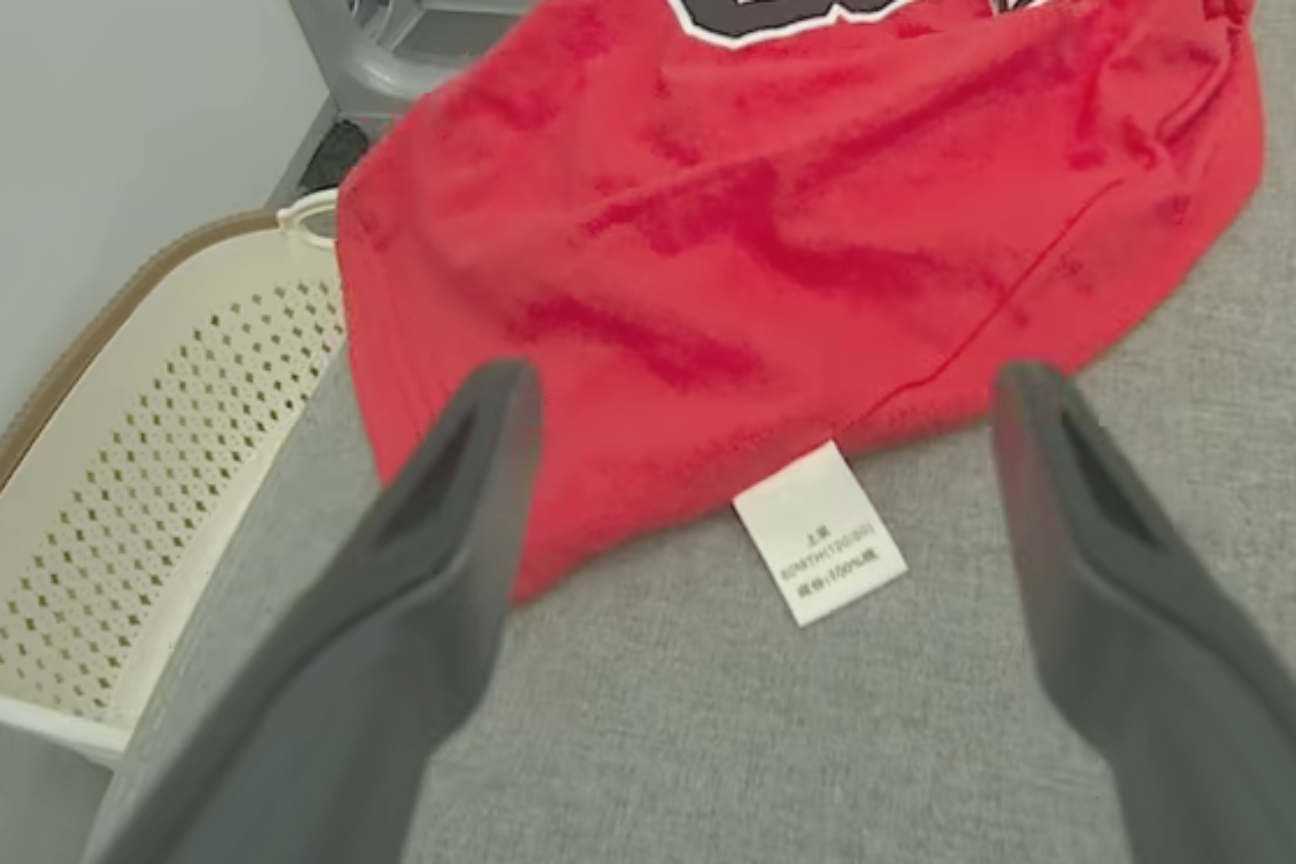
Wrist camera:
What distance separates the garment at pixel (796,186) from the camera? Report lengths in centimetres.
26.5 centimetres, roughly.
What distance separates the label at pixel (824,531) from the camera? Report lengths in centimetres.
24.0 centimetres, roughly.
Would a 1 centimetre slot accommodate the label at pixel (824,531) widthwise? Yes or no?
No.
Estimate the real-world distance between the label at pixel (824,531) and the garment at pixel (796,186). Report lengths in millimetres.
Approximately 81 millimetres.
